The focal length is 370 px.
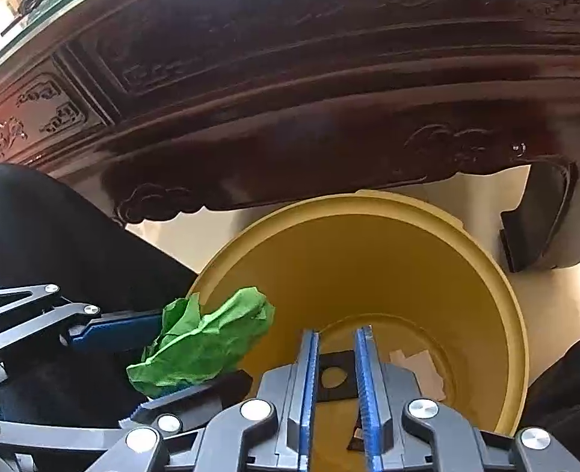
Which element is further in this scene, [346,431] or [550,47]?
[346,431]

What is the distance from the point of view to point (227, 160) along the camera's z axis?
32.3 cm

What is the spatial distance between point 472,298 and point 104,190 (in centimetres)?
38.3

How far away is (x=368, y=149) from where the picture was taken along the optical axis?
11.74 inches

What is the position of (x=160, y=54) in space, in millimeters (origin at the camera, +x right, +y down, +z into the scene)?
(-103, -139, 249)

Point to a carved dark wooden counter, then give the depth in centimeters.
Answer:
(347,41), 23.8 centimeters

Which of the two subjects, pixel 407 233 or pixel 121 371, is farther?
pixel 407 233

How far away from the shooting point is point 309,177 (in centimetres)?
32.8

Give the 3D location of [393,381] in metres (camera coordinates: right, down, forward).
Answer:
(0.026, 0.038, 0.089)

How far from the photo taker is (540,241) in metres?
0.390

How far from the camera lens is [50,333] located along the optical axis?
0.425 feet

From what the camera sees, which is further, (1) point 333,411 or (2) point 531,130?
(1) point 333,411

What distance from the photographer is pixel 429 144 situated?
0.932ft

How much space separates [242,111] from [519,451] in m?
0.285

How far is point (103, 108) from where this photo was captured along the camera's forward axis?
11.64 inches

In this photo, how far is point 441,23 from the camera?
21.4cm

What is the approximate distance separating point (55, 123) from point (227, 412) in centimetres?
36.0

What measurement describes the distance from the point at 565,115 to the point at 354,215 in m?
0.210
